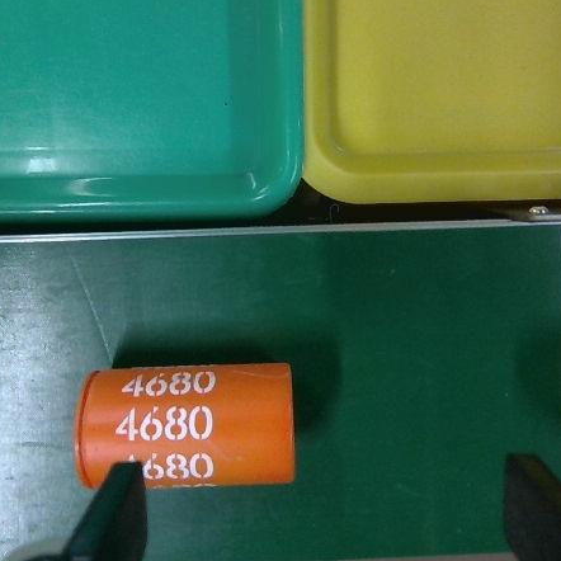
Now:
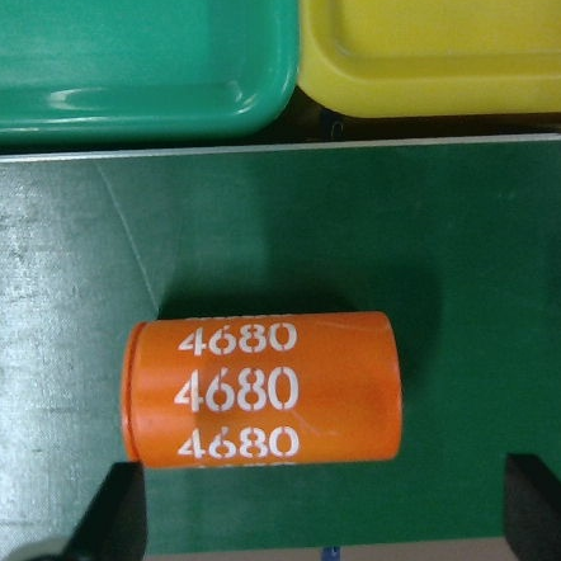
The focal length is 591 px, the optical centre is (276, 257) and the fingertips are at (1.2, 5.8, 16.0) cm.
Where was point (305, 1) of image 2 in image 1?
[308, 113]
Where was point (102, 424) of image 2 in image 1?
[64, 456]
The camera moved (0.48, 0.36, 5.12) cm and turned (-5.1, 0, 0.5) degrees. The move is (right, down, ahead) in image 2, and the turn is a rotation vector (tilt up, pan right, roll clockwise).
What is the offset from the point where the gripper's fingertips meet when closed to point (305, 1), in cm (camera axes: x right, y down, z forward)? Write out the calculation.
In image 1: (308, 113)
Lens distortion: small
With the camera's turn undone = (308, 113) rotated by (5.1, 0, -0.5) degrees = (307, 56)
Shift in y = 56 - 1 = 55 px
Pixels from centre = 56 - 257 = -201 px
Depth = (focal length * move down - pixels from centre * move ahead) / shift = (591 * 0.36 - (-201) * 5.12) / 55 = (212.76 - (-1029.12)) / 55 = 1241.88 / 55 = 22.6 cm
Right of the camera = (x - centre x) * depth / focal length = (305 - 276) * 22.6 / 591 = 1.1 cm
Down from the camera = (y - centre y) * depth / focal length = (1 - 257) * 22.6 / 591 = -9.8 cm
Offset = (right, down, depth) - fingertips = (1.1, -9.8, 22.6) - (1.2, 5.8, 16.0) = (-0.1, -15.6, 6.6) cm
Between the fingers? no
